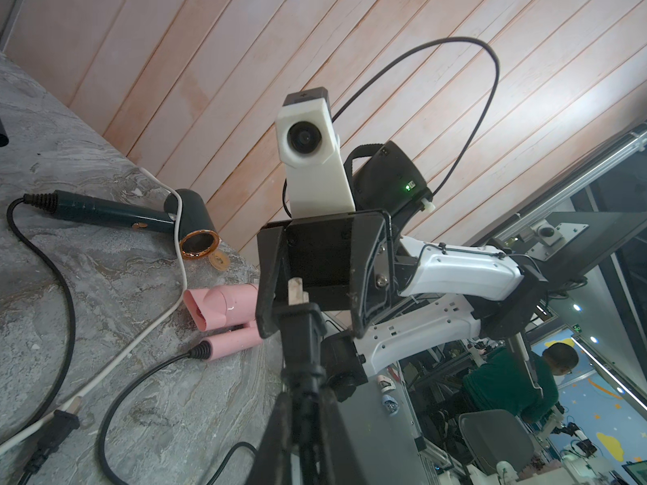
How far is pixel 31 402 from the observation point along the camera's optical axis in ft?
0.724

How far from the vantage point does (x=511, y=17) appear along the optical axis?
55.5cm

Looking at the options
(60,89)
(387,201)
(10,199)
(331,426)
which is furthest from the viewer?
(60,89)

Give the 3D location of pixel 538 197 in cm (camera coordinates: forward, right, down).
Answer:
(70.1, 52.1, -10.1)

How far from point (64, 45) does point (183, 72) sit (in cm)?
20.3

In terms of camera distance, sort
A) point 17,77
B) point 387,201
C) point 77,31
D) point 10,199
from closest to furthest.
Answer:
point 387,201 < point 10,199 < point 17,77 < point 77,31

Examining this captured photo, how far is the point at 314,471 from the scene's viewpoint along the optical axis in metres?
0.075

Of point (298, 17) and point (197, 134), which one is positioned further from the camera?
point (197, 134)

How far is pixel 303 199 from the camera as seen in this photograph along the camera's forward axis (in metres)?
0.200

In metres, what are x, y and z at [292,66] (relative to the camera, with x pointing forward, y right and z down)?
(0.542, -0.063, -0.327)

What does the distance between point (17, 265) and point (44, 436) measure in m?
0.177

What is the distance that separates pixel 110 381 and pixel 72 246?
17.5 centimetres

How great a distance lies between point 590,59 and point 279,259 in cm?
79.9

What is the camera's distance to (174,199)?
0.475 metres

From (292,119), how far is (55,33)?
23.92 inches

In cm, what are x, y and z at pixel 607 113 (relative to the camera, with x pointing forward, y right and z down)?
(65.4, 62.8, -26.8)

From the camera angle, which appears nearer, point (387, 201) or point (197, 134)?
point (387, 201)

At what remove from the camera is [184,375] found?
349mm

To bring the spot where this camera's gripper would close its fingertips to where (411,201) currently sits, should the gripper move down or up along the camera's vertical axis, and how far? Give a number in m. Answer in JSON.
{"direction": "up", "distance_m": 0.089}

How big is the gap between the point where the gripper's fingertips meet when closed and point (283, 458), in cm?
3.1

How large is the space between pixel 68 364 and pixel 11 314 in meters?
0.070

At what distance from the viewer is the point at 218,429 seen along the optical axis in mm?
341

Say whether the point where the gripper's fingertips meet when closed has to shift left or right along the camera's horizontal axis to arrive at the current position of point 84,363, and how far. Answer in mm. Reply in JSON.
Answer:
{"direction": "left", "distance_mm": 247}

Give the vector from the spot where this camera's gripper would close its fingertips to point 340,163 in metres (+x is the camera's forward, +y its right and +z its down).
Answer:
(0.089, 0.017, -0.101)

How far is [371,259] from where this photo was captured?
0.563 feet

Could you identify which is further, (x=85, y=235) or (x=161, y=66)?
(x=161, y=66)

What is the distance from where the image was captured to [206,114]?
557mm
